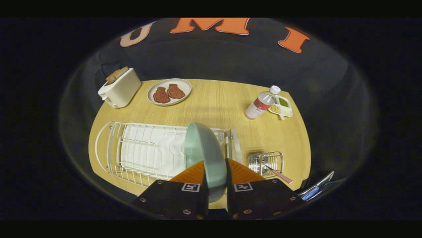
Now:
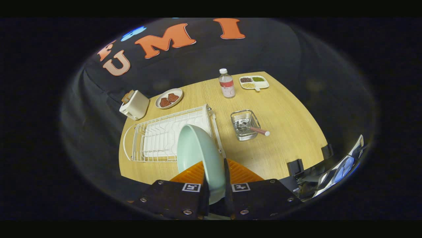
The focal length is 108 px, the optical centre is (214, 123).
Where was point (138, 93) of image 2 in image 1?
[131, 72]
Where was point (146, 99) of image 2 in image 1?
[138, 82]
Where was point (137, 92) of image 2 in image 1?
[131, 70]
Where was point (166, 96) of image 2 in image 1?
[165, 86]
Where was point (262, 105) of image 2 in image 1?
[281, 138]
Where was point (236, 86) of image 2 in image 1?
hidden
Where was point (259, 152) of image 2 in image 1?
hidden
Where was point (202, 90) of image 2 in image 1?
[218, 94]
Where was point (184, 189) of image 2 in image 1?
on the gripper
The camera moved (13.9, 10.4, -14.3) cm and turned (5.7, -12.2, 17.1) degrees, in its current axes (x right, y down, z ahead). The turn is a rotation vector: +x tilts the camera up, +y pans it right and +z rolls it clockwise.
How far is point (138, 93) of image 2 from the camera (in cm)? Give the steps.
Same point in image 1: (131, 72)
Lens distortion: too large to triangulate
Depth by eye ≈ 54.9 cm
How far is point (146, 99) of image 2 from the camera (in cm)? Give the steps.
Same point in image 1: (138, 82)
Lens distortion: too large to triangulate
Depth by eye ≈ 62.2 cm
